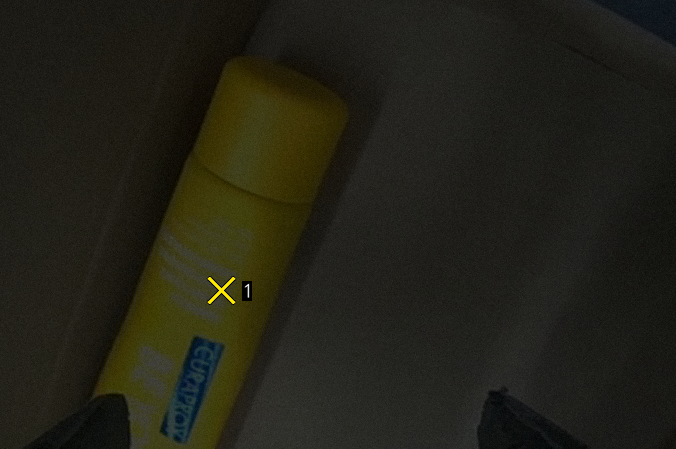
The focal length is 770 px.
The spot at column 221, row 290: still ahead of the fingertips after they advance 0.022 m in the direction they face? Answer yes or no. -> yes
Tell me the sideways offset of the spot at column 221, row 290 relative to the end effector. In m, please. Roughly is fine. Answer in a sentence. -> The left/right displacement of the spot at column 221, row 290 relative to the tool tip is 0.02 m left.
